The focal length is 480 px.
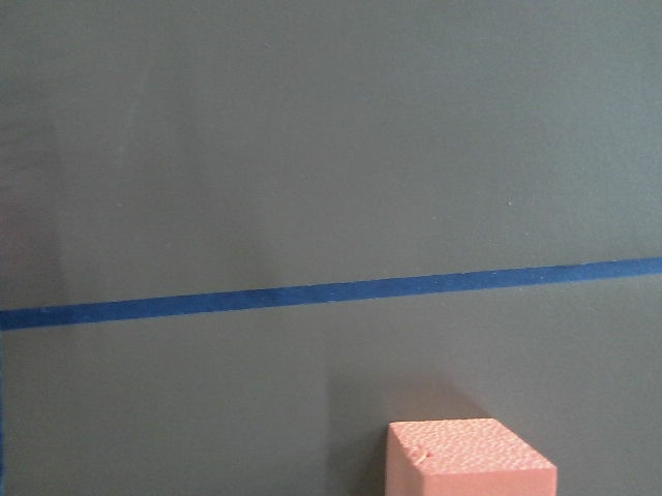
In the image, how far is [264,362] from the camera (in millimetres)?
253

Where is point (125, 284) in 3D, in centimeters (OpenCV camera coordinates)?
(-10.4, 1.8, 24.4)

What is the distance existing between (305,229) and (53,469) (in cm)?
17.6

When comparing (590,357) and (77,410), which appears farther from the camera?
(590,357)

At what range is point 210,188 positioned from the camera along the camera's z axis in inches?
9.76

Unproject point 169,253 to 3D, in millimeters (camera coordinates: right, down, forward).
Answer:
(-83, 2, 246)

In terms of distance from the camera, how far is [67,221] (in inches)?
9.46

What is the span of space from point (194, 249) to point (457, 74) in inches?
6.72

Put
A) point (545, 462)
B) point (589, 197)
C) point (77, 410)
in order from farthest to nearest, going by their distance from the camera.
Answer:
point (589, 197)
point (77, 410)
point (545, 462)

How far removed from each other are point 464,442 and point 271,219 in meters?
0.15

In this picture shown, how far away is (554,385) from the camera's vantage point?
272 mm

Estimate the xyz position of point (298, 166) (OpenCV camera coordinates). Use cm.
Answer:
(-1.7, -4.4, 25.3)

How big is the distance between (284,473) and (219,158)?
6.69 inches

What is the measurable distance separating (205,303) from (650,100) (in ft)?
0.91

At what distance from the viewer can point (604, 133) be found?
275 millimetres

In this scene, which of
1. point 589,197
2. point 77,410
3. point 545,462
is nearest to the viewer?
point 545,462

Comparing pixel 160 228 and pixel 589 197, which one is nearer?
pixel 160 228

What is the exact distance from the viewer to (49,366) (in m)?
0.24

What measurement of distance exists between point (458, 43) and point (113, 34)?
0.596 ft

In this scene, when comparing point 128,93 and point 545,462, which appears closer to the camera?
point 545,462

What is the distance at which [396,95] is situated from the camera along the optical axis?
0.26 metres

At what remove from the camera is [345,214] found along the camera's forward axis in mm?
257

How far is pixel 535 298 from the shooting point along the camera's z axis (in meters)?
0.27
